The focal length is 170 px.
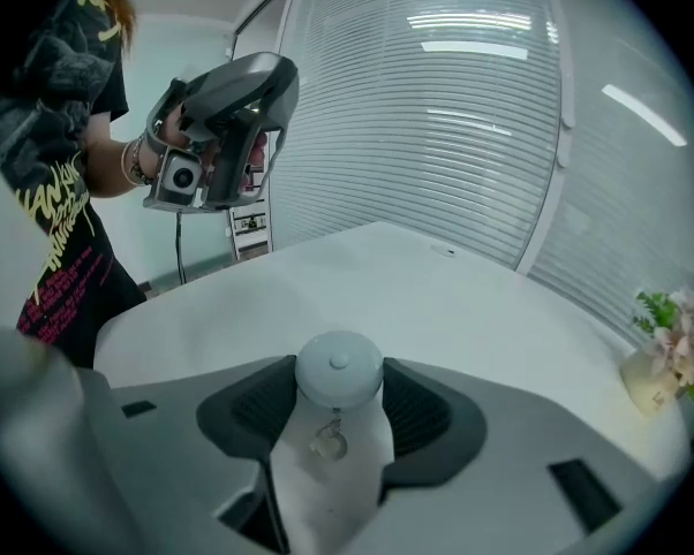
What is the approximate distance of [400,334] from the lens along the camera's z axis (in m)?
0.15

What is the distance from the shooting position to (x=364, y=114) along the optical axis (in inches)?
16.22

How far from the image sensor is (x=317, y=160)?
1.895 feet

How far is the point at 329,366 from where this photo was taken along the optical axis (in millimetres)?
86

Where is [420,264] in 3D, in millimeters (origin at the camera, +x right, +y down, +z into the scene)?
(122, -22, 278)

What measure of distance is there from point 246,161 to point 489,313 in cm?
30.2

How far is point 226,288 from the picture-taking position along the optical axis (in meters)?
0.17

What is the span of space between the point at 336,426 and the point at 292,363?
1.90 inches

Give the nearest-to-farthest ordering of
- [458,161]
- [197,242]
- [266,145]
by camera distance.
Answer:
[458,161] → [266,145] → [197,242]

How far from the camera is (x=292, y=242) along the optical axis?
844 mm

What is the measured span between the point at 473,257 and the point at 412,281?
0.22m

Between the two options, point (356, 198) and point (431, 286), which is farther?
point (356, 198)

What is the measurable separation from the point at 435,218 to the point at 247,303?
459 millimetres

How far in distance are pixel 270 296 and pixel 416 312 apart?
157 millimetres

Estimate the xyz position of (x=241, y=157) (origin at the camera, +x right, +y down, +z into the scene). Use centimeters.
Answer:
(-7.7, -8.9, 10.2)

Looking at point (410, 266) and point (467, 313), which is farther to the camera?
point (410, 266)

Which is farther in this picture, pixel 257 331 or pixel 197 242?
pixel 197 242

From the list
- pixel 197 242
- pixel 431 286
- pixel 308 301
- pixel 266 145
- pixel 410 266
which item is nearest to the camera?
pixel 308 301

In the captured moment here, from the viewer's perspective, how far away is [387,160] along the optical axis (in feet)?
1.43

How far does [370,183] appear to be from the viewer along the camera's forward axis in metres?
0.49

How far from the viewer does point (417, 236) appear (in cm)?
39.5

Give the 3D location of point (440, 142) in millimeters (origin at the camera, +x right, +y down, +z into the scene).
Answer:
(233, -333, 337)

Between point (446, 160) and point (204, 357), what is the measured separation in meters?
0.55
